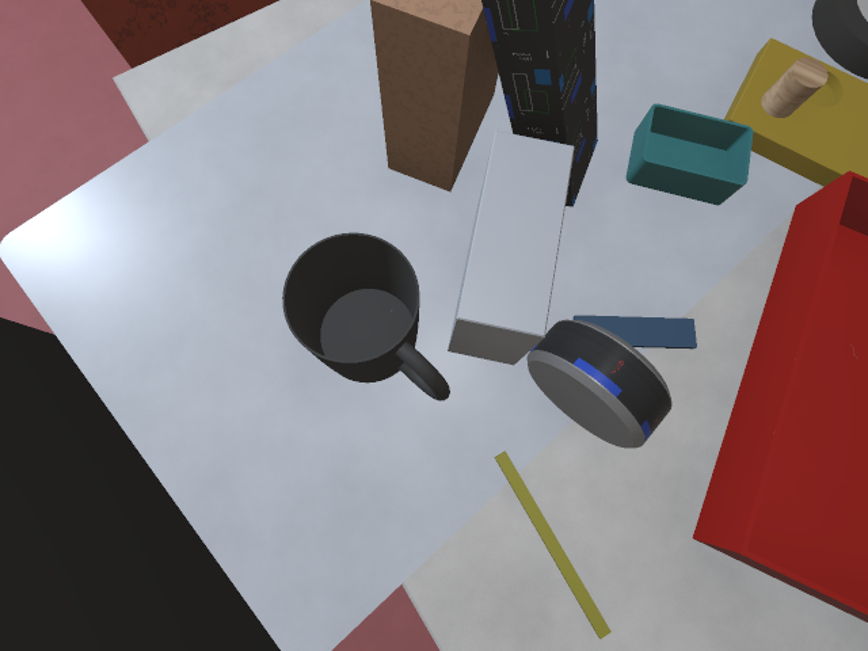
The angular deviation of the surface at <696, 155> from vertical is 90 deg.
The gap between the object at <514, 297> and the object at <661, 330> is 37 mm.
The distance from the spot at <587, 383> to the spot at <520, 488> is 101 mm.
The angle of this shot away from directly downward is 14 deg.
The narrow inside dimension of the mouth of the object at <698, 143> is 47 mm.
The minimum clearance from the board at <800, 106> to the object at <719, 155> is 11 mm.
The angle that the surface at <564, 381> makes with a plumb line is 0 deg.
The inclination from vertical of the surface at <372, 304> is 90 deg.
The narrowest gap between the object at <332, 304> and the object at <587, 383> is 54 mm.
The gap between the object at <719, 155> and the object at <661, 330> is 99 mm.
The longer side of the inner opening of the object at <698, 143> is 73 mm.
